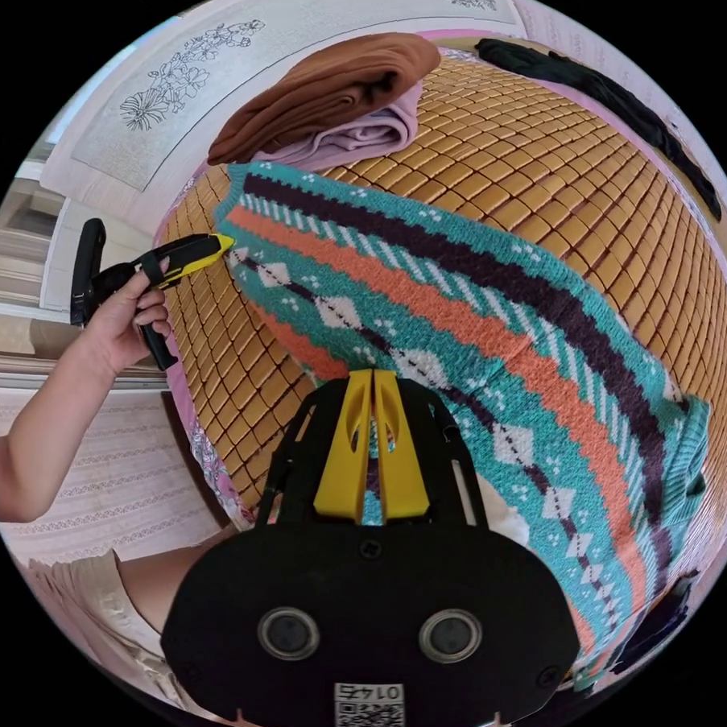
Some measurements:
Prompt: I'd like to know the distance between the surface at (340,496) and the surface at (451,263). Measure in m. Leave out the unit.
Response: 0.159

Prompt: Work out which of the surface at (340,496) and the surface at (399,237) is closer to the camera.
Response: surface at (340,496)

Prompt: Depth of the surface at (481,250) from the viewer? Measure in m. Leave out the unit.
Response: 0.139

Prompt: Is the surface at (512,335) more remote from the camera than the surface at (390,472)? (yes/no)
Response: yes

Prompt: i need the depth for the knitted sweater at (484,315)
Measure in m. Leave out the unit.
Response: 0.140

